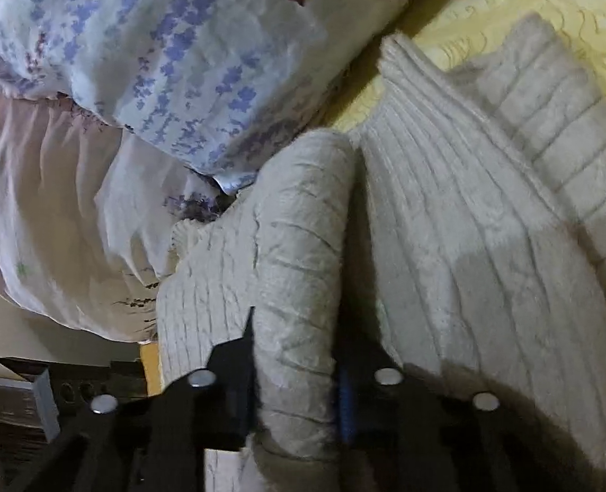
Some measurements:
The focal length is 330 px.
- Compute the depth of pixel (113, 231) in camera coordinates. In cm, please.
- 26 cm.
- Compute the depth of pixel (438, 172) in camera coordinates. In cm, please.
- 10 cm.
- Compute the depth of pixel (224, 158) in camera coordinates. In cm, please.
- 18 cm.
- Compute the depth of pixel (71, 105) in camera coordinates. In cm, please.
- 18 cm.
- Compute the depth of pixel (97, 298) in camera coordinates. In cm, please.
- 33 cm.
